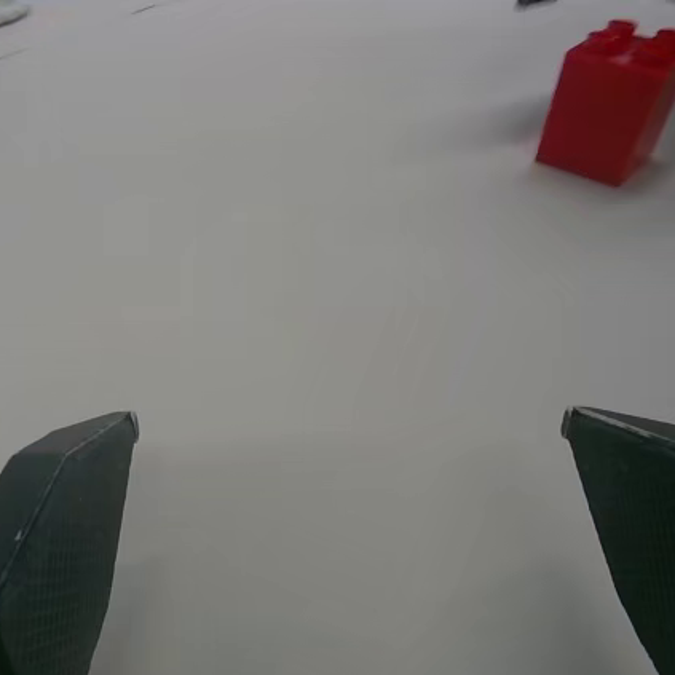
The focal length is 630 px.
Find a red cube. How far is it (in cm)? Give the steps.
Location: (621, 78)
Edge pixels: (559, 80), (667, 115)
Apparent size = √((667 − 559)² + (115 − 80)²) = 114 px
True size ≈ 3.8 cm
Distance from the camera = focal length × true size / apparent size = 630 × 3.8 / 114 = 21.0 cm
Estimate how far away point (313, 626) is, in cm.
9.9
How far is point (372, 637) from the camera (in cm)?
9.8
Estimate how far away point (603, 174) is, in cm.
21.3
